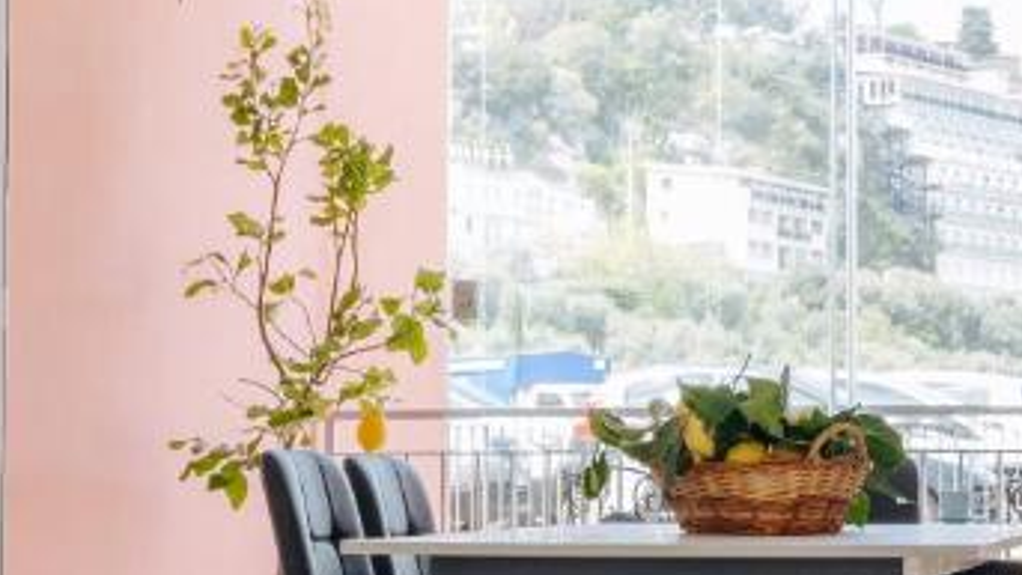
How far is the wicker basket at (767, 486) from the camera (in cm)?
396.5
